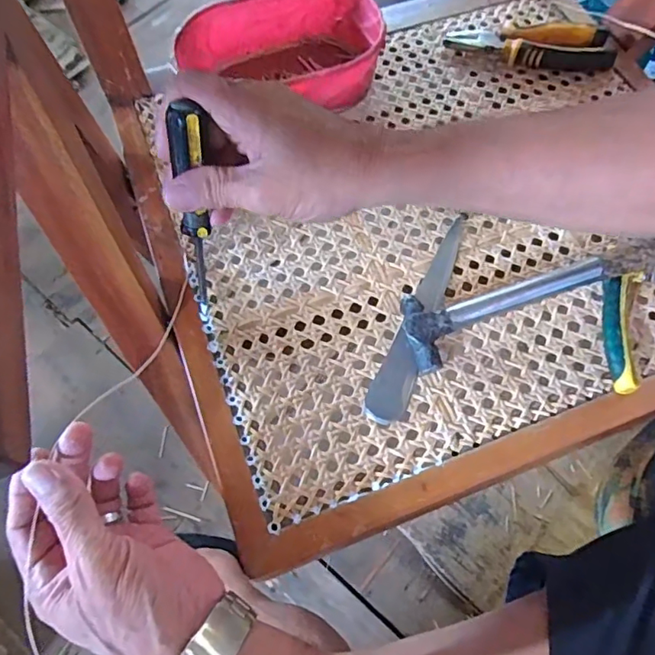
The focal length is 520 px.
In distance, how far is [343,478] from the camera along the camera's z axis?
0.359 meters

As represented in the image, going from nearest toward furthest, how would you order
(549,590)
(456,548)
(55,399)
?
(549,590) < (456,548) < (55,399)

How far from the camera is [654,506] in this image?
43.6 cm

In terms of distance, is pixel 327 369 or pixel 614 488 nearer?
pixel 327 369

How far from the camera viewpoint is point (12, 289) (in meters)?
0.156

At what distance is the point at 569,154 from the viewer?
0.921ft

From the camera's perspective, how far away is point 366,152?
0.939 feet

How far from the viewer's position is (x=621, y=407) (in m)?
0.374

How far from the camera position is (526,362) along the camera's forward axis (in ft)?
1.281

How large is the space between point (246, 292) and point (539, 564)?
31.6cm

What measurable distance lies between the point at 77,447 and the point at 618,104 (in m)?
0.362

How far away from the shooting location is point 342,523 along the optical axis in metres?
0.347

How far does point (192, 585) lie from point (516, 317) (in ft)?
0.965

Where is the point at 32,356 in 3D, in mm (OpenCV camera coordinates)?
(-508, 49, 896)

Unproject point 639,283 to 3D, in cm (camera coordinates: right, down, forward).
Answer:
(24.6, -3.5, 41.1)

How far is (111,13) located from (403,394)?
403mm

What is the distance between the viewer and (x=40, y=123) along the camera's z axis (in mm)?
280

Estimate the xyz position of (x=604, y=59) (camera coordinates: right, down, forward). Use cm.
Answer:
(27.1, -26.1, 50.9)

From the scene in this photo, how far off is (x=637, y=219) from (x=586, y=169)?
1.83 inches

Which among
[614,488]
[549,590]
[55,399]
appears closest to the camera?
[549,590]

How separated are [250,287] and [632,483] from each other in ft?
1.194

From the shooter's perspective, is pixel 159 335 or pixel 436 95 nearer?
pixel 159 335
